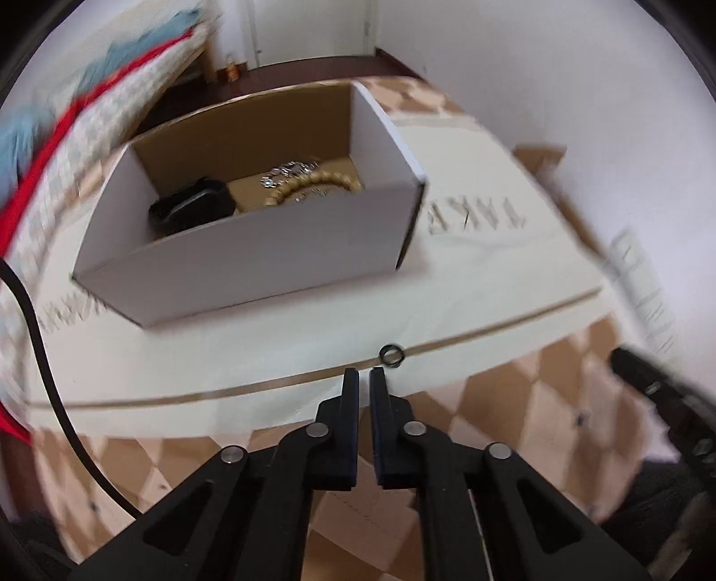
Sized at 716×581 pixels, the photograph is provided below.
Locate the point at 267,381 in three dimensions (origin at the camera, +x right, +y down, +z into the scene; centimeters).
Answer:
(-5.1, 4.4, 14.2)

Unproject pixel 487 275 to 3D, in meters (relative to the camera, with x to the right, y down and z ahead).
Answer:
(0.089, -0.020, 0.178)

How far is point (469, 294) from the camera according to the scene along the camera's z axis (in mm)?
171

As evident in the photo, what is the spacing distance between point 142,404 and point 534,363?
0.855 ft

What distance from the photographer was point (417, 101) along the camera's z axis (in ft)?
0.922

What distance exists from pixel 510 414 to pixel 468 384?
36 mm

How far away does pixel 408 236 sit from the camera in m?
0.139

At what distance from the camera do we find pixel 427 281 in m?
0.173

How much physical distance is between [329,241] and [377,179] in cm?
7.1

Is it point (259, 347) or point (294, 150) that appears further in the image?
point (294, 150)

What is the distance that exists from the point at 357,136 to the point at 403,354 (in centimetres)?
15.8

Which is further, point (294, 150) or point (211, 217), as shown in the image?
point (294, 150)

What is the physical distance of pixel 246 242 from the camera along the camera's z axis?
0.350ft

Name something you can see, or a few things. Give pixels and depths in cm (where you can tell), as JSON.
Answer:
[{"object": "silver chain", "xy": [289, 172]}, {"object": "gold bead bracelet", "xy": [313, 185]}, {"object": "black watch", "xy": [193, 205], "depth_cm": 14.6}, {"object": "small dark ring", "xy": [392, 355]}, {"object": "open white cardboard box", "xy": [251, 250], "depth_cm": 11.2}, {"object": "black cable", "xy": [40, 358]}]

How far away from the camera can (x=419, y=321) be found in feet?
0.532

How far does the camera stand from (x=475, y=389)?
0.147 m

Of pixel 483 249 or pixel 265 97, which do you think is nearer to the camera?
pixel 265 97

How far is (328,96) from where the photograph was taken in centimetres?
15.3
